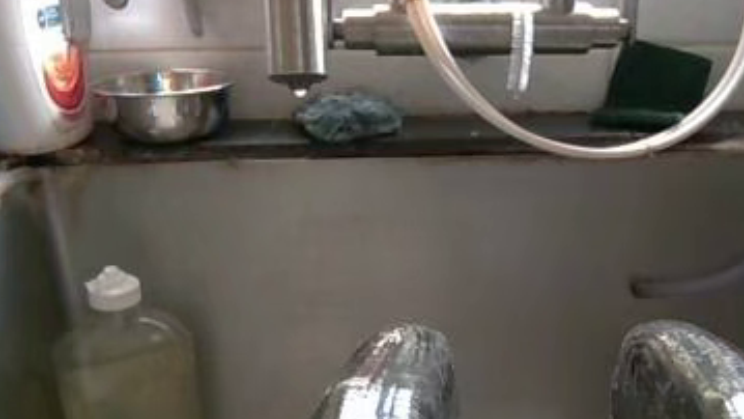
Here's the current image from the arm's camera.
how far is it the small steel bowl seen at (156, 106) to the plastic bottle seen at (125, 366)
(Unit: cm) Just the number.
15.7
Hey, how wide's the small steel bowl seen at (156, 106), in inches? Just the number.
2.8
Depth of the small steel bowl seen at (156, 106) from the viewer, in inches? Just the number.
19.6
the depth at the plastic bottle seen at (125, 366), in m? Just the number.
0.489
